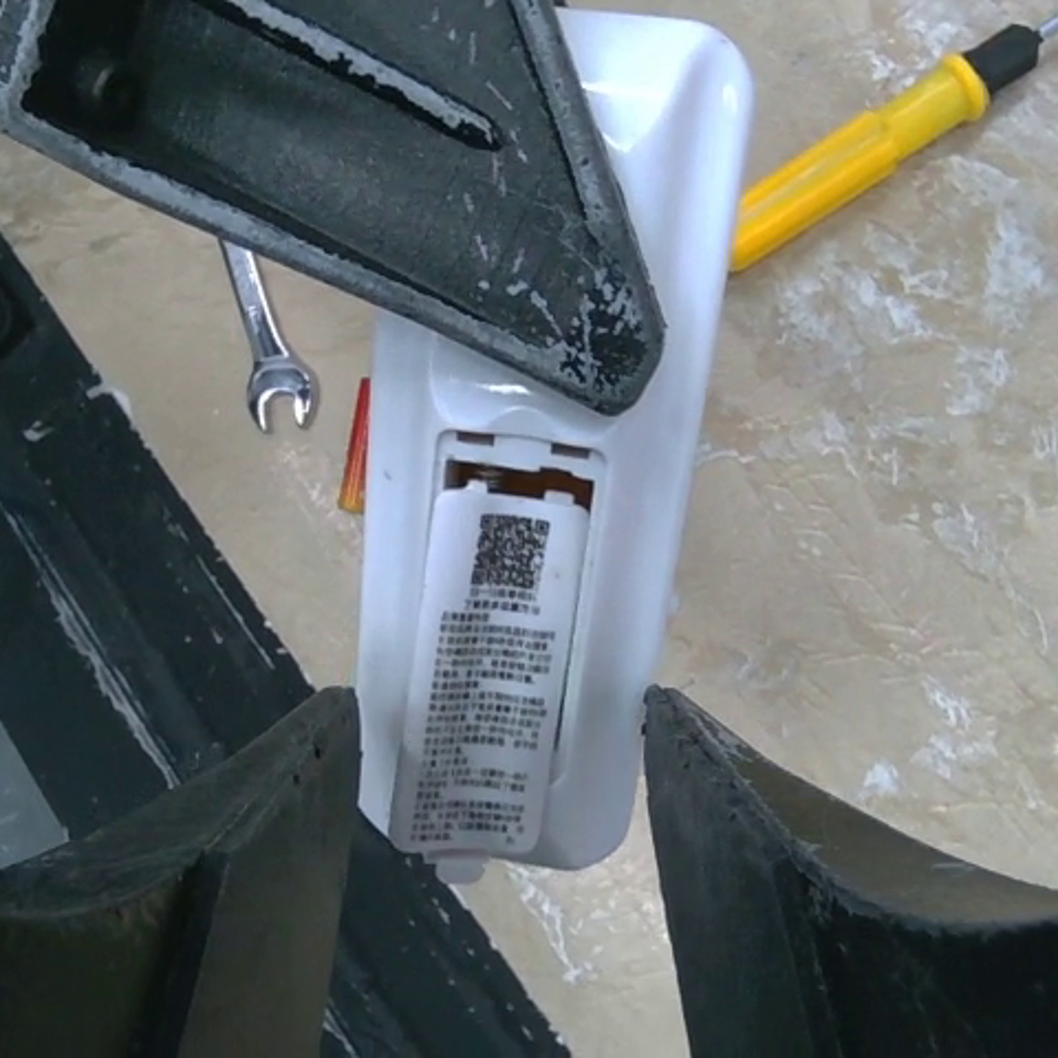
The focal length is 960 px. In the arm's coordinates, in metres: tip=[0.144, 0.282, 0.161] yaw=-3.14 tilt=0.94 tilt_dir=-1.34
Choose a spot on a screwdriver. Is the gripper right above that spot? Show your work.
Screwdriver: pixel (944, 100)
Where the gripper would land: (499, 711)
Gap right in the image: about 0.086 m
Gap up in the image: about 0.152 m
Image right, in the arm's axes = (cos(yaw), sin(yaw)) = (cos(-3.14), sin(-3.14)) = (-1.000, -0.002)
Image up, in the arm's axes = (-sin(yaw), cos(yaw)) = (0.002, -1.000)
Move = gap right * image right + gap up * image up = 0.086 * (-1.000, -0.002) + 0.152 * (0.002, -1.000) = (-0.086, -0.152) m
Goal = tip + move = (0.144, 0.282) + (-0.086, -0.152) = (0.058, 0.130) m
Length of the move = sqrt((-0.086)^2 + (-0.152)^2) = 0.175 m
Lined up (within 0.02 m)? 0.175 >= 0.02, so no
